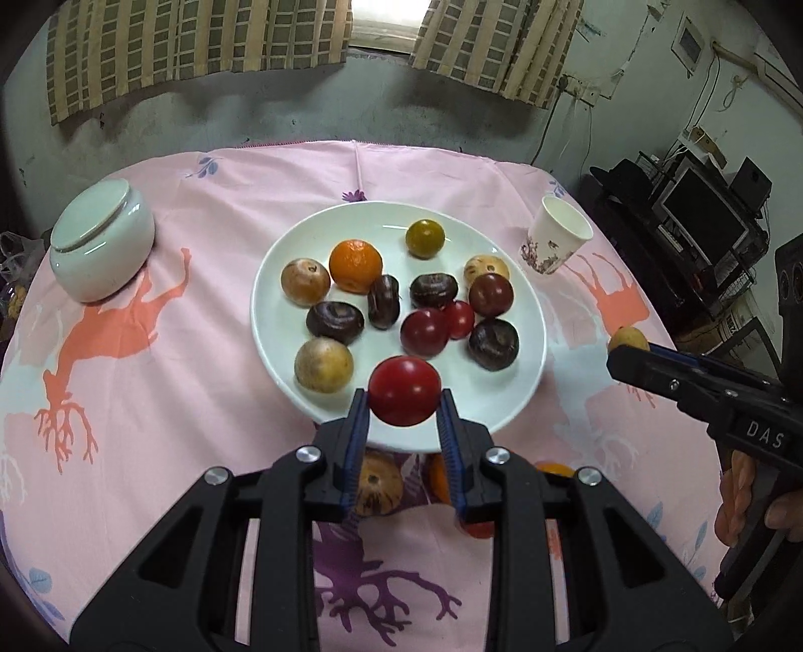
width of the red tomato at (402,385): 2.8cm
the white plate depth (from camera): 23.7cm
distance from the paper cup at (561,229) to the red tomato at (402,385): 26.6cm
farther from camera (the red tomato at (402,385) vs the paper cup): the paper cup
